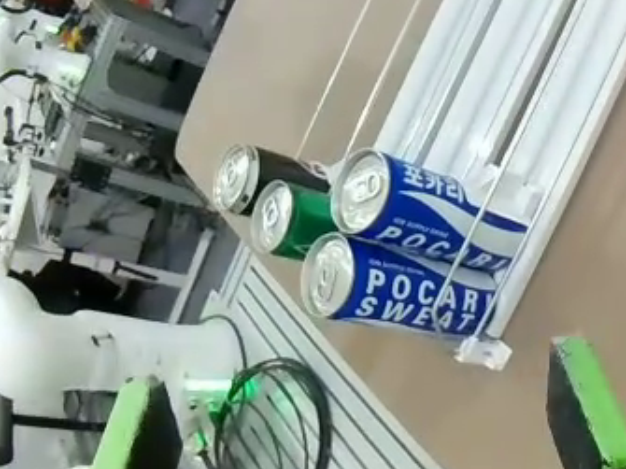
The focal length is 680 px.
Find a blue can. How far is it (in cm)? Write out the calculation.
Pixel: (397, 204)
Edges: (415, 254), (442, 175)
Span in the image = √((442 − 415)² + (254 − 175)²) = 83 px
Real span ≈ 5.2 cm
Depth = focal length × real span ÷ span in the image = 680 × 5.2 ÷ 83 = 42.6 cm
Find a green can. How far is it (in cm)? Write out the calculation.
Pixel: (292, 217)
Edges: (285, 256), (302, 187)
Span in the image = √((302 − 285)² + (256 − 187)²) = 71 px
Real span ≈ 4.9 cm
Depth = focal length × real span ÷ span in the image = 680 × 4.9 ÷ 71 = 46.9 cm
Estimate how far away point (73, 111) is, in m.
2.323
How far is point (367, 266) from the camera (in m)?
0.395
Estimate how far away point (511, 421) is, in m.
0.448
